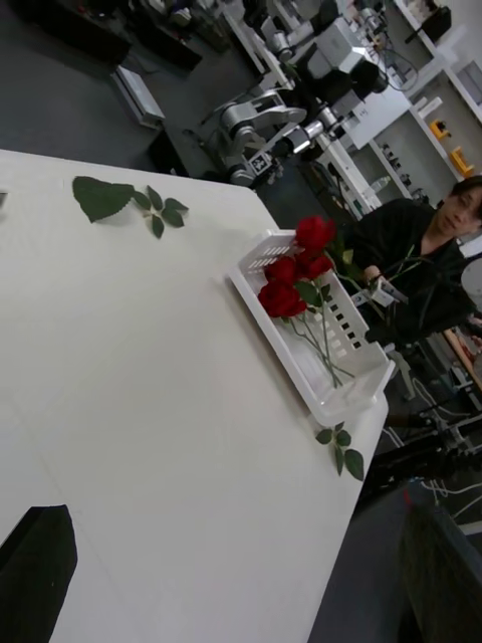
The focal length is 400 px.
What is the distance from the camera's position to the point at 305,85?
2.095 metres

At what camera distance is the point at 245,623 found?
0.418 meters

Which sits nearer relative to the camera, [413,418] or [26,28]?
[413,418]

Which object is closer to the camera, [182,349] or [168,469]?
[168,469]

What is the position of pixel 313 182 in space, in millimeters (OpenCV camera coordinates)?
(944, -1761, 4959)

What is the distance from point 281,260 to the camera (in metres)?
0.847

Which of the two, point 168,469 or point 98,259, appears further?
point 98,259

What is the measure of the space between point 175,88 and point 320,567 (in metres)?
3.585

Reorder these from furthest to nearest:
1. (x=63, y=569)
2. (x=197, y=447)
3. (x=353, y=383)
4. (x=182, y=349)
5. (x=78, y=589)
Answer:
(x=353, y=383) → (x=182, y=349) → (x=197, y=447) → (x=78, y=589) → (x=63, y=569)

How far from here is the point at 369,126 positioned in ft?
8.970

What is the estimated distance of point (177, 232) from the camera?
2.329 ft

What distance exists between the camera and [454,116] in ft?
15.958

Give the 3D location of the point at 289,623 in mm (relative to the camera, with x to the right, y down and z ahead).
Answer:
(60, 357, 461)

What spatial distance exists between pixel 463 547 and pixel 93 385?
402 mm

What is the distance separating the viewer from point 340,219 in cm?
488.0

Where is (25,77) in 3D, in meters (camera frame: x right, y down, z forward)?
(-1.019, -1.166, 1.859)

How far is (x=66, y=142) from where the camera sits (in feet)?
6.070

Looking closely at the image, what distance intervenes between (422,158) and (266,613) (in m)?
5.711

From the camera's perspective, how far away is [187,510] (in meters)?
0.436

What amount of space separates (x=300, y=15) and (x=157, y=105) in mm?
4423

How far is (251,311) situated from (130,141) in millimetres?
1966

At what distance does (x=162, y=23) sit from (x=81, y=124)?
6.649ft

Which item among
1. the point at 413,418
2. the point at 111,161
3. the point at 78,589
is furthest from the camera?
the point at 111,161
